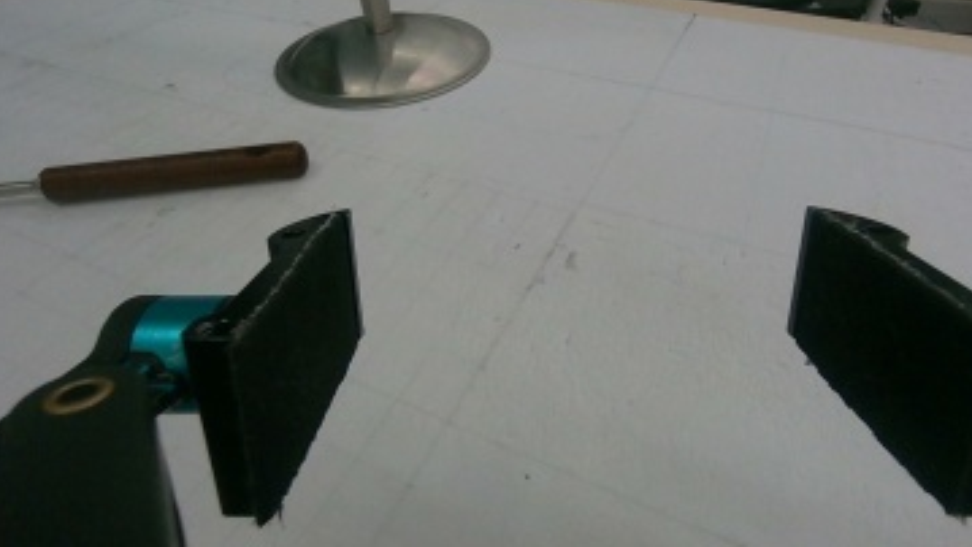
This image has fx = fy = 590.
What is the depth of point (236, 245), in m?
0.266
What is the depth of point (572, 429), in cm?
19.2
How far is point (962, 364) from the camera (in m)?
0.067
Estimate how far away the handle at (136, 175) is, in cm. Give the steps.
Physical size ≈ 12.8 cm
Endpoints: (39, 186), (305, 158)
Size in pixels = √((305 - 39)² + (186 - 158)²) = 267 px
Distance = focal length · physical size / size in pixels = 590 · 12.8 / 267 = 28.3 cm
